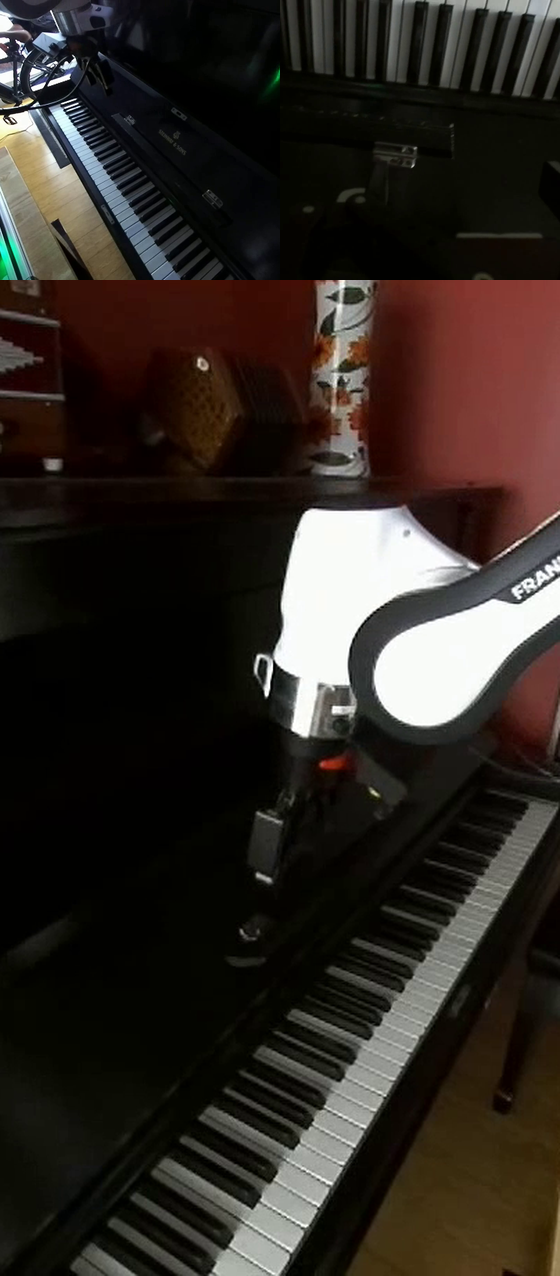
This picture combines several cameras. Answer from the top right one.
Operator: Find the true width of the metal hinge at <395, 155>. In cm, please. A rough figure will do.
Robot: About 2 centimetres across.
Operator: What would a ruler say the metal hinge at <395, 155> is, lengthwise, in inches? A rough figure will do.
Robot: I'd guess 2 inches.
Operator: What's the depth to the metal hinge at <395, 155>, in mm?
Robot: Looks like 292 millimetres.
